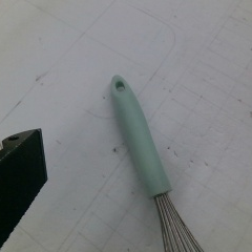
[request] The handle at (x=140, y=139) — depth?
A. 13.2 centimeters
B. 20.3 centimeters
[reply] B
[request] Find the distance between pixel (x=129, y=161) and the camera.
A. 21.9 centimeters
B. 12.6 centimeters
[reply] A
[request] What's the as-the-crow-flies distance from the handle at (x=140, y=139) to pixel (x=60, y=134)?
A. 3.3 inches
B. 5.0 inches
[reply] A
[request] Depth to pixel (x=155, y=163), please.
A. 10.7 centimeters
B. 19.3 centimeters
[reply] B
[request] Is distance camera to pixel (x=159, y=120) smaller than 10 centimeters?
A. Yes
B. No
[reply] B
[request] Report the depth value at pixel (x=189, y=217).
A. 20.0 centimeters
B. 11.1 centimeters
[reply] A
